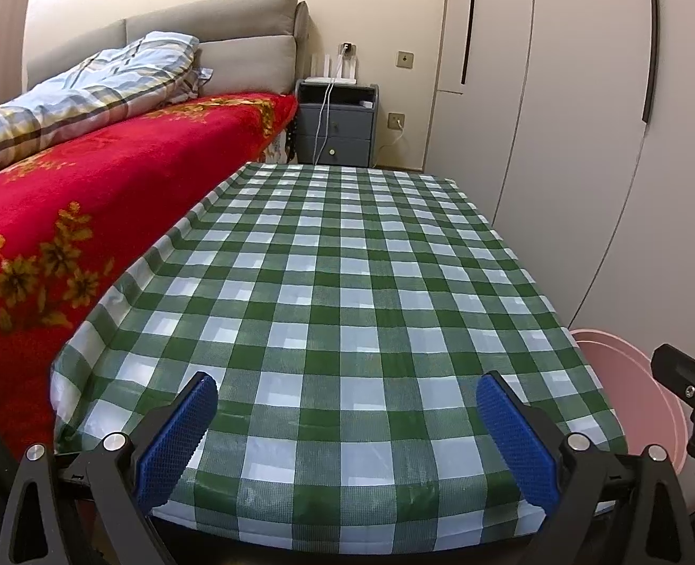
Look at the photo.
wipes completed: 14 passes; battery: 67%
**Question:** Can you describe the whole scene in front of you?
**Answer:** I'm looking along a table in a bedroom, with nothing resting on its checked cover. A bed with a padded headboard is on the left, and tall pale cabinet doors and a pink container are on the right. At the back, a small cabinet with drawers stands against the wall near some sockets.

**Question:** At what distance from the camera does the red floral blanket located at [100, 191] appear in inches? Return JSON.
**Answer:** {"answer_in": 9.8}

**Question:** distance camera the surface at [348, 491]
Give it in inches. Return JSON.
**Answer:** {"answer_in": 6.4}

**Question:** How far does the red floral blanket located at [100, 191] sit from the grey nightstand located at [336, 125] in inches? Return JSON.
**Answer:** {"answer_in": 44.9}

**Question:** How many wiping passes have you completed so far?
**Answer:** I have completed 14 passes.

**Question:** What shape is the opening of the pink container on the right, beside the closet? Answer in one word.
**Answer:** Round

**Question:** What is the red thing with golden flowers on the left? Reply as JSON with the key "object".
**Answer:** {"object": "blanket"}

